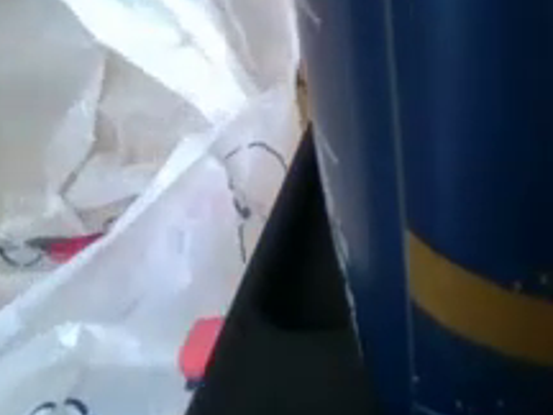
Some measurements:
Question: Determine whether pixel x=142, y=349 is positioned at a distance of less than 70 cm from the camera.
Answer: Yes

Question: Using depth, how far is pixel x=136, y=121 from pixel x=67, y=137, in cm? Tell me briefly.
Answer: Close to 3.6 cm.

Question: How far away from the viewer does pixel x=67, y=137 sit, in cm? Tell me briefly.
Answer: Approximately 46.3 cm.

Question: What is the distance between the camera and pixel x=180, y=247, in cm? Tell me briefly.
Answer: Approximately 30.9 cm.

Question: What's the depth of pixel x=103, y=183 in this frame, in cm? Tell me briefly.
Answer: Estimated at 43.5 cm.

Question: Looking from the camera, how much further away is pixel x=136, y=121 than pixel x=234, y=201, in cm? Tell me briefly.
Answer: Close to 14.4 cm.

